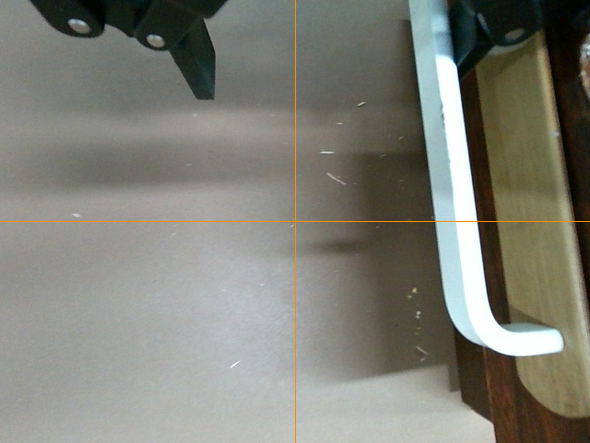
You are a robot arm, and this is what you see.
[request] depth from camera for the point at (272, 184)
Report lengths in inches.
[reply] 10.4
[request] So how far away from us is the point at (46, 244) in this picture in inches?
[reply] 9.0
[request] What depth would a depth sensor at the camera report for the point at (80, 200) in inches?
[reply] 9.3
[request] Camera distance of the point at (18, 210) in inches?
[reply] 8.9
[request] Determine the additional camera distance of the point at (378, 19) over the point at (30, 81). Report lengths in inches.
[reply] 2.4
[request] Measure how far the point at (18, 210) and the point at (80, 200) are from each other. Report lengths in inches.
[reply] 1.4
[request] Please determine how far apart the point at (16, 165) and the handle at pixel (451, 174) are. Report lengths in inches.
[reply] 10.2
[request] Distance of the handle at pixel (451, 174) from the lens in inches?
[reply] 4.6
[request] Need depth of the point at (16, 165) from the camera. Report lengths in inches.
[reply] 9.1
